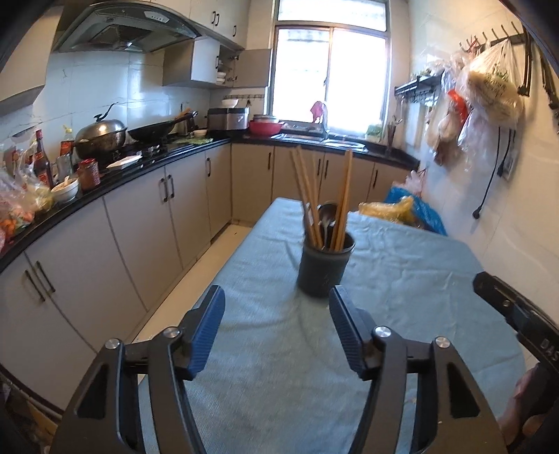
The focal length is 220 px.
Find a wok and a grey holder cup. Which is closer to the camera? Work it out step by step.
Wok: at (152, 133), depth ≈ 99.2 cm
Grey holder cup: at (321, 268), depth ≈ 30.6 cm
Comparison: 30.6 < 99.2
Closer: grey holder cup
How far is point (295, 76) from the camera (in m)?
1.692
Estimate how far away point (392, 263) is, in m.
0.431
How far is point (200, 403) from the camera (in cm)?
17.5
